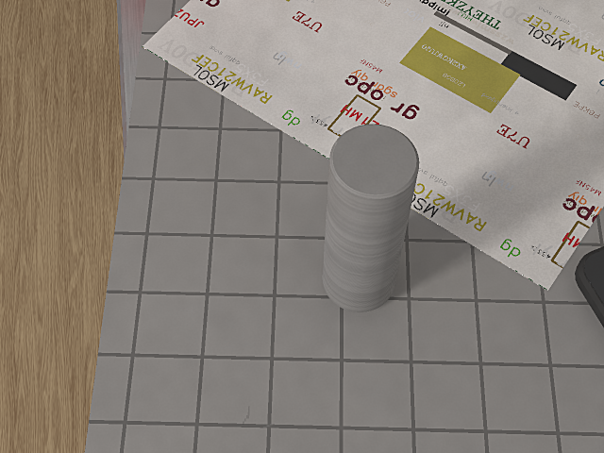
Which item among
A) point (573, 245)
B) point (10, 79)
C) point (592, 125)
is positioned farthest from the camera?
point (10, 79)

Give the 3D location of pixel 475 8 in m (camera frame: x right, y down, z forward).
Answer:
(0.081, -0.103, 0.457)

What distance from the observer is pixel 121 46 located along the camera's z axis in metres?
0.45

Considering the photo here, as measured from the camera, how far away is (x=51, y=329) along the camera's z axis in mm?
1325

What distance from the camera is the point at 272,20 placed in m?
0.45

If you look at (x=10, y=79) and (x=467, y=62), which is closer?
(x=467, y=62)

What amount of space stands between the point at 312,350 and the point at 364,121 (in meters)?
0.11

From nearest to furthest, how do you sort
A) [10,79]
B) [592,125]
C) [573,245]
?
1. [573,245]
2. [592,125]
3. [10,79]

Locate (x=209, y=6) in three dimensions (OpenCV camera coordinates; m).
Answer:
(-0.044, -0.103, 0.456)

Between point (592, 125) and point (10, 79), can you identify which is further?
point (10, 79)

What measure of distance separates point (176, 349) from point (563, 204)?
0.17 meters

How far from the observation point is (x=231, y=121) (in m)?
0.42

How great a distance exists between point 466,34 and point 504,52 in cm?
1.9

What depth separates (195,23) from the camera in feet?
1.48

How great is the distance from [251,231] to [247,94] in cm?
7.0

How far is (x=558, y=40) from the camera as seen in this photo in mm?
448

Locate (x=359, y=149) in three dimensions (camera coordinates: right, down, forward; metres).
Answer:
(0.018, -0.025, 0.313)

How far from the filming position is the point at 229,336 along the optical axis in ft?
1.23

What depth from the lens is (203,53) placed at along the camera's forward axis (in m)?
0.44

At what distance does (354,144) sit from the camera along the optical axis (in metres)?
0.31

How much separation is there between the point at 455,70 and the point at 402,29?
0.03m

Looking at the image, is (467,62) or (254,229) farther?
(467,62)

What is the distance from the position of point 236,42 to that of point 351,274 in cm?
14.6
